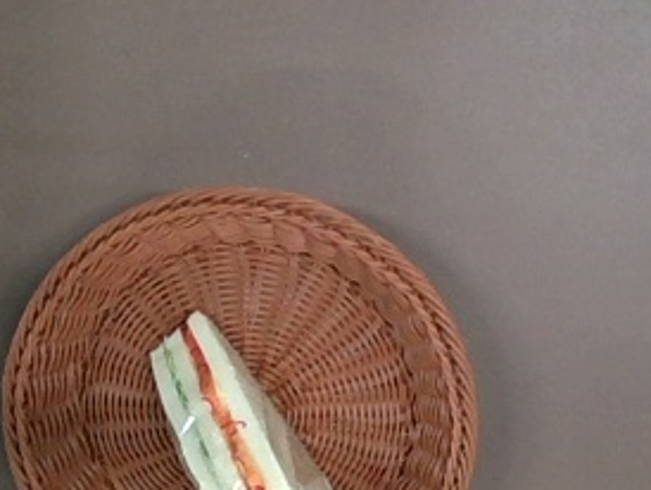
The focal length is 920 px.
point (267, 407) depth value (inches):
21.8
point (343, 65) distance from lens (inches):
23.3
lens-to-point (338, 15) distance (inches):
23.2
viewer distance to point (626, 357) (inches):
23.8
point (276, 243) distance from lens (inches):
23.0
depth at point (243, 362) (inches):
23.3
